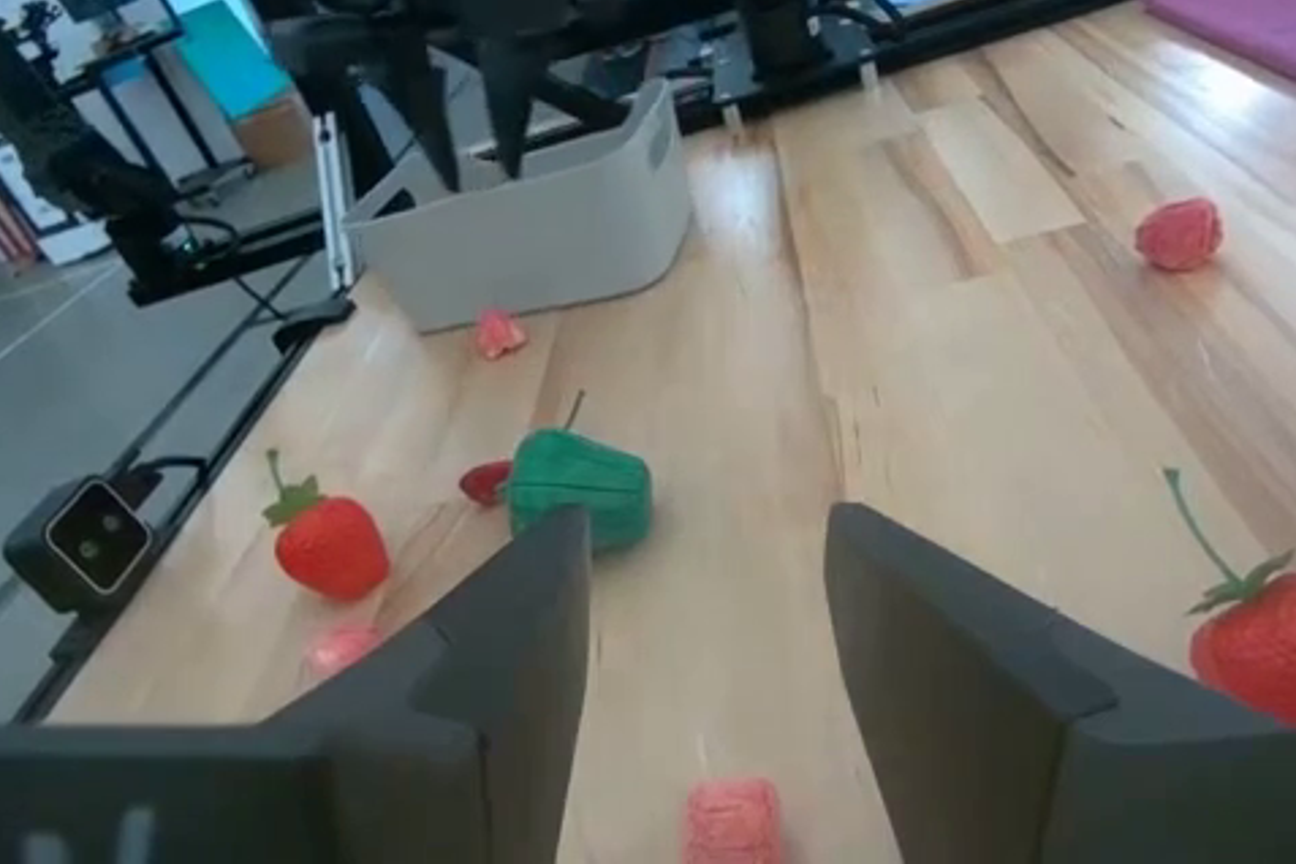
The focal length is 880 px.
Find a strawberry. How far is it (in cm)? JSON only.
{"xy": [332, 555], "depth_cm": 35.0}
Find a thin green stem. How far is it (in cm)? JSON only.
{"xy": [1172, 474], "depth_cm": 26.4}
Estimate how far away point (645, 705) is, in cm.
27.0
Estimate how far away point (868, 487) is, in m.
0.315
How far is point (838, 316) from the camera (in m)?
0.413
